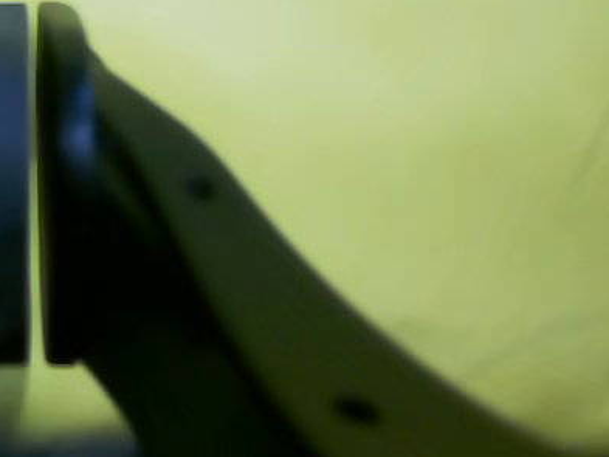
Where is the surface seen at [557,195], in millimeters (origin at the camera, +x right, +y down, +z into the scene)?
(54, -9, 214)

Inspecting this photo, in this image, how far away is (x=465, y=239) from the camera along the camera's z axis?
20.0cm

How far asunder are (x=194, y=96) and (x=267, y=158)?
0.061 feet

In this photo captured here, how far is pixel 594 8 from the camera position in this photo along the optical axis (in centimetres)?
20.4

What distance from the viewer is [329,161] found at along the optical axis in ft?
0.558

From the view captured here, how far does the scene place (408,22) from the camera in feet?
0.574

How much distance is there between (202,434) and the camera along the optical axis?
76 millimetres

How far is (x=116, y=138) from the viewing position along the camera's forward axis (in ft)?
0.293

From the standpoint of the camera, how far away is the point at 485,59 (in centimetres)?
18.9

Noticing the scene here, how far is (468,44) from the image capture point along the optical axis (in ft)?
0.609

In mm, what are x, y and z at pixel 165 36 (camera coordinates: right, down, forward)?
(-23, -33, 144)

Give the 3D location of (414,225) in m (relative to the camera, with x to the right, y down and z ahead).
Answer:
(0.021, -0.001, 0.190)

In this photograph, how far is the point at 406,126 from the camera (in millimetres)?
181

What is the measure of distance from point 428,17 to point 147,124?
0.099m
